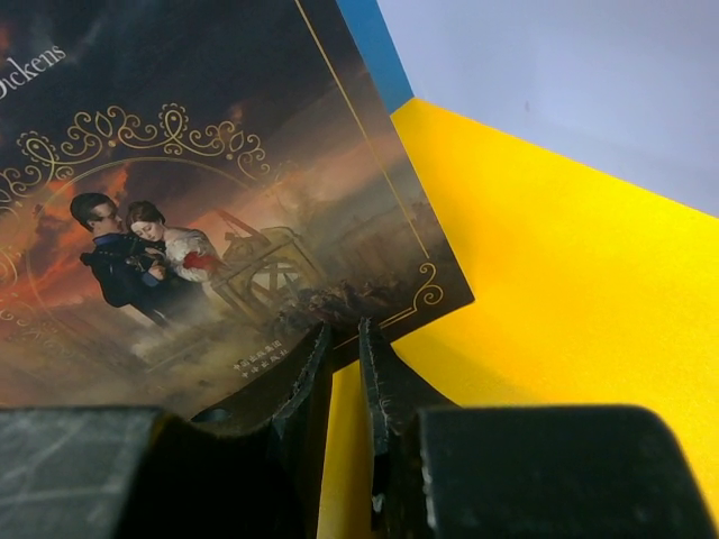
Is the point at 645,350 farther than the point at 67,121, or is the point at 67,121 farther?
the point at 645,350

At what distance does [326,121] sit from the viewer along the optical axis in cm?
10.1

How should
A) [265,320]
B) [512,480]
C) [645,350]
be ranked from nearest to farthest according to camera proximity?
[512,480], [645,350], [265,320]

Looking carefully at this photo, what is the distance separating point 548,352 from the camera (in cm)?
12.3

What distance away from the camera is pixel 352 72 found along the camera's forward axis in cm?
9.4

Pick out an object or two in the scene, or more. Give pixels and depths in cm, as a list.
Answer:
- yellow board (562, 292): 13.1 cm

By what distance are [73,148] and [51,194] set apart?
0.013 m

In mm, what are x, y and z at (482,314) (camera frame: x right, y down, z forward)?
(38, 13, 139)

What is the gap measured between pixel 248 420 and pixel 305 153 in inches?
2.46

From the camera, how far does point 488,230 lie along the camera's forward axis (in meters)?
0.157

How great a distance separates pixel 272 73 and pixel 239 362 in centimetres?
8.6

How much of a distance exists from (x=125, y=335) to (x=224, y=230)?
0.143ft

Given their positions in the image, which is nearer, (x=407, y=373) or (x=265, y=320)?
(x=407, y=373)

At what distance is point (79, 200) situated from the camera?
10.1 cm

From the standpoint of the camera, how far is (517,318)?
133 mm

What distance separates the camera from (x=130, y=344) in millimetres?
126

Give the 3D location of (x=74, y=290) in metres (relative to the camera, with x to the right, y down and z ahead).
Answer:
(-0.074, 0.005, 0.113)

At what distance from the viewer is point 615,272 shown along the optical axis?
0.128m
